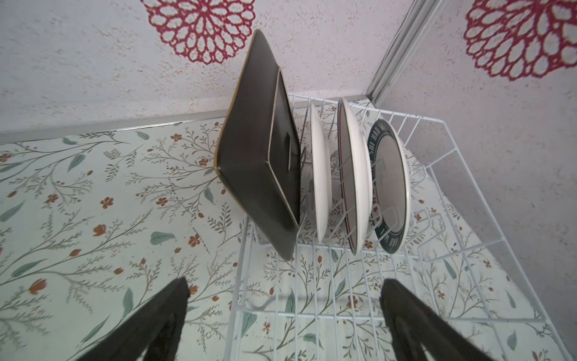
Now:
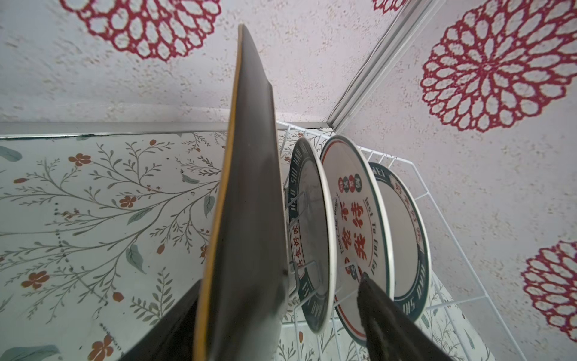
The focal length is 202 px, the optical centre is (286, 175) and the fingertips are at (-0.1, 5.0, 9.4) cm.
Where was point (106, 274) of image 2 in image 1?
[194, 202]
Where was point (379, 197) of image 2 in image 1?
[354, 147]
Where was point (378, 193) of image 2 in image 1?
[353, 143]
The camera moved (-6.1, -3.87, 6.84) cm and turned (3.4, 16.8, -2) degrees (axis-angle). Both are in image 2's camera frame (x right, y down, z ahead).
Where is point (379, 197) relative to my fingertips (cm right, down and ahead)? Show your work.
Match in image 1: (354, 147)
Lens distortion: small
With the camera's turn undone = (354, 147) rotated by (-3.4, -16.8, 2) degrees = (293, 162)
Disparity in x = 293 - 379 = -86 px
Pixels from centre = 293 - 286 = 7 px
Depth = (focal length × move right - pixels from centre × move ahead) / disparity = (202 × (-6.1) - 7 × 6.84) / (-86) = (-1232.2 - 47.88) / (-86) = -1280.08 / (-86) = 14.9 cm
Right of the camera = (x - centre x) × depth / focal length = (379 - 286) × 14.9 / 202 = 6.9 cm
Down from the camera = (y - centre y) × depth / focal length = (197 - 175) × 14.9 / 202 = 1.6 cm
Offset = (right, down, depth) - fingertips = (6.9, 1.6, 14.9) - (-0.1, 5.0, 9.4) = (7.0, -3.4, 5.5) cm
Between the fingers? no
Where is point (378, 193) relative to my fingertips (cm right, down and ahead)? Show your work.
Match in image 1: (353, 143)
Lens distortion: small
With the camera's turn undone = (353, 143) rotated by (-3.4, -16.8, 2) degrees = (292, 158)
Disparity in x = 292 - 378 = -86 px
Pixels from centre = 292 - 286 = 6 px
Depth = (focal length × move right - pixels from centre × move ahead) / disparity = (202 × (-6.1) - 6 × 6.84) / (-86) = (-1232.2 - 41.04) / (-86) = -1273.24 / (-86) = 14.8 cm
Right of the camera = (x - centre x) × depth / focal length = (378 - 286) × 14.8 / 202 = 6.7 cm
Down from the camera = (y - centre y) × depth / focal length = (193 - 175) × 14.8 / 202 = 1.3 cm
Offset = (right, down, depth) - fingertips = (6.7, 1.3, 14.8) - (-0.1, 5.0, 9.4) = (6.8, -3.7, 5.4) cm
Between the fingers? no
